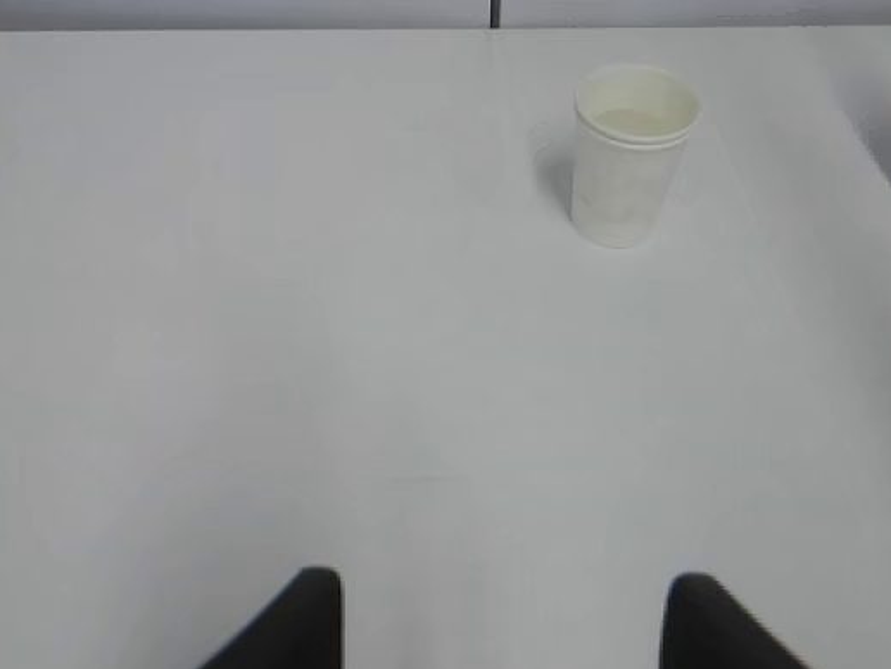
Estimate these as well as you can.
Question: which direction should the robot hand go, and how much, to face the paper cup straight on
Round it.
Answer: 0.08 m to the right; 0.04 m up

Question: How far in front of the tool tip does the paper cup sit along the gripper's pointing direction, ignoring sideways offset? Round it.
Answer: approx. 0.43 m

